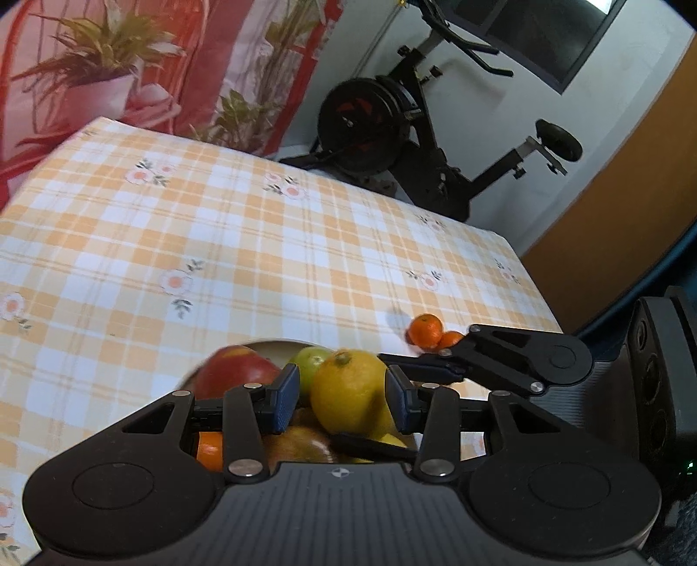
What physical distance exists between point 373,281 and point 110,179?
353mm

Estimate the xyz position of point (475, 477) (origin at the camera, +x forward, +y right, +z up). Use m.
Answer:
(0.054, 0.027, -0.037)

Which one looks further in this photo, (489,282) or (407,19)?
(407,19)

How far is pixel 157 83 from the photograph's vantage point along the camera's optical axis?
451 millimetres

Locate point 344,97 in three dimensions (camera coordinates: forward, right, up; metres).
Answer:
(1.288, 0.014, 0.897)

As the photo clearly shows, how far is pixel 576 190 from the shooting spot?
3.631 ft

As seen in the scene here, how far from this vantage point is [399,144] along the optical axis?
1.259m

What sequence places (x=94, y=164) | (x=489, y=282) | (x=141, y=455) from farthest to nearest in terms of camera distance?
(x=489, y=282) → (x=94, y=164) → (x=141, y=455)

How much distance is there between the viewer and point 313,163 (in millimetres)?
1474

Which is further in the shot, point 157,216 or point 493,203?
point 493,203

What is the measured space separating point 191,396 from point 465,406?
0.285 ft

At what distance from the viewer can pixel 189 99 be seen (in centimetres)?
56.7

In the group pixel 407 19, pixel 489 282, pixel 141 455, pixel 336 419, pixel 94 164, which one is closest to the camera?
pixel 141 455

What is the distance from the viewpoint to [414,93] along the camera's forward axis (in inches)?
44.55

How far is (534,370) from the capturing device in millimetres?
160

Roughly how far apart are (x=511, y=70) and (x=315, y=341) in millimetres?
1417

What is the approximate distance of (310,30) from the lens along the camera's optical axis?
68.1 centimetres

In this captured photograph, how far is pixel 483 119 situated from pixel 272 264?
1384 mm

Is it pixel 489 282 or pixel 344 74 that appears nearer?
pixel 489 282

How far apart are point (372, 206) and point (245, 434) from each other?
47.8 cm

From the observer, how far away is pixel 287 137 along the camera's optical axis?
1.482m

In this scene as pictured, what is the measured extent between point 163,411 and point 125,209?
30.3 centimetres

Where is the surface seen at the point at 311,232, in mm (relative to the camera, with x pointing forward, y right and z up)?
(398, -37, 78)
